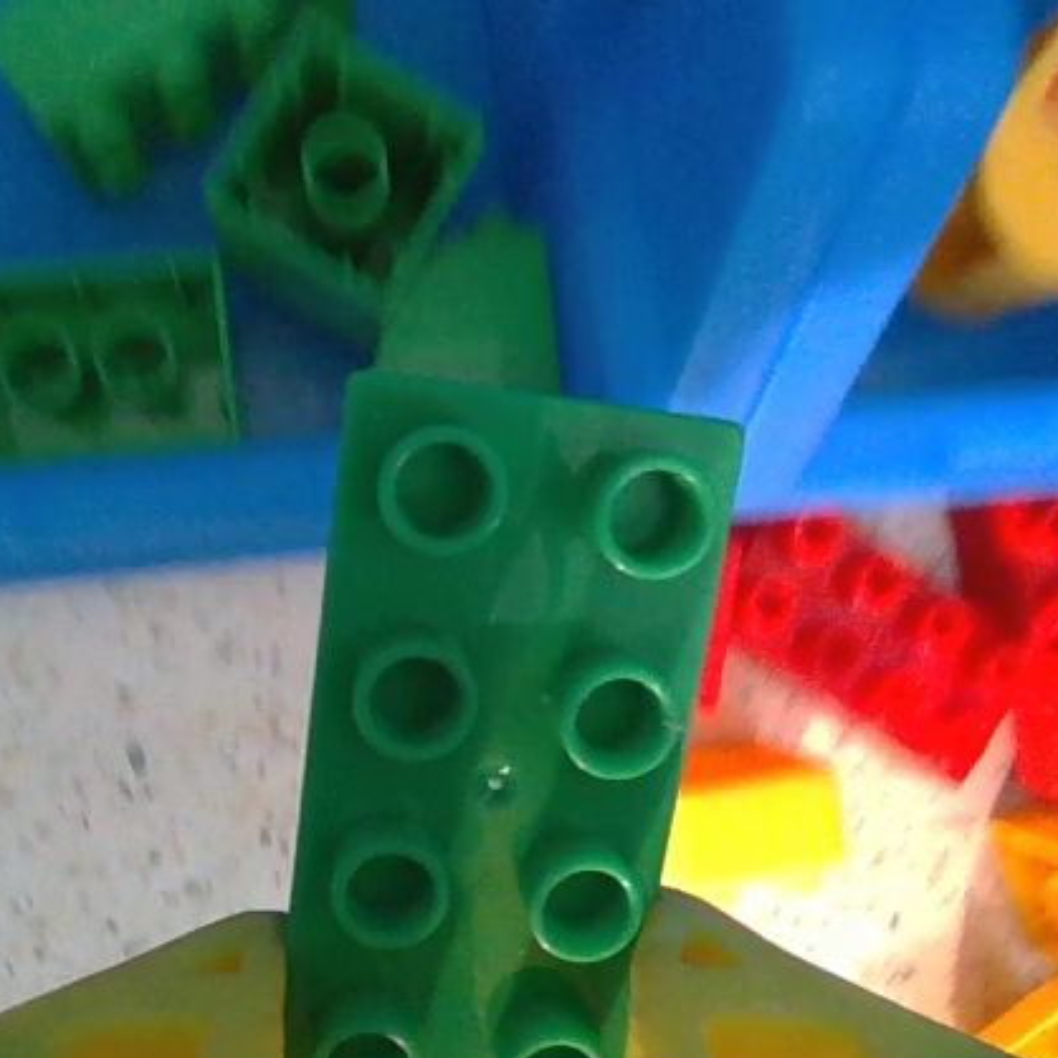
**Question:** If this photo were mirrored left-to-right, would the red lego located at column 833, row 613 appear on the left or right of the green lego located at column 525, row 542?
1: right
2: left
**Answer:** 2

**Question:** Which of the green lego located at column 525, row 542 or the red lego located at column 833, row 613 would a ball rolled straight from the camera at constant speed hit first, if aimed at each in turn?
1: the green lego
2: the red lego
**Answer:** 1

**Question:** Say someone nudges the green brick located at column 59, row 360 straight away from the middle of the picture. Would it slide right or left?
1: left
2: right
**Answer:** 1

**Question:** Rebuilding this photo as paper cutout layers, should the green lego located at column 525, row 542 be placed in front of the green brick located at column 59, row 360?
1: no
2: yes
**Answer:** 2

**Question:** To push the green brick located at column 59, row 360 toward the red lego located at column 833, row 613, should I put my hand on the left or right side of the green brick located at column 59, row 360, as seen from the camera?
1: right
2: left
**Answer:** 2

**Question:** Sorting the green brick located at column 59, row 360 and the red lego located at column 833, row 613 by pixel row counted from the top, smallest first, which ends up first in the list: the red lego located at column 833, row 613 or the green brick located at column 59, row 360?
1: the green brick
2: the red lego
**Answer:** 1

